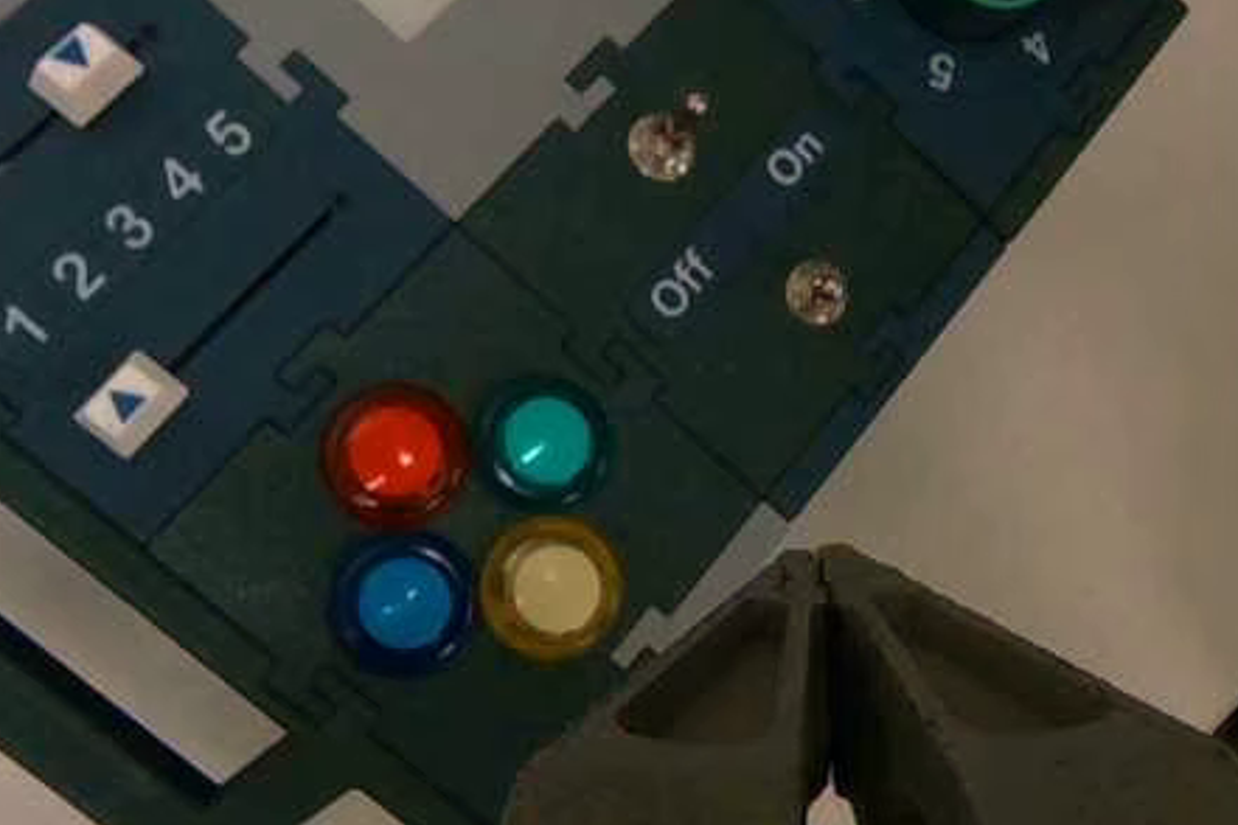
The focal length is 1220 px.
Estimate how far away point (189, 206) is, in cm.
26.9
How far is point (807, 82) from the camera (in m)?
0.320
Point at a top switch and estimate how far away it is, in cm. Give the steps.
Pixel: (82, 71)
Endpoints: (51, 106), (114, 42)
Size in the image = sqrt((114 - 51)^2 + (106 - 42)^2) = 90 px
Physical size ≈ 1.9 cm
Distance from the camera = focal length * physical size / size in the image = 1220 * 1.9 / 90 = 25.8 cm
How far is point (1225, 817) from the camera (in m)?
0.076
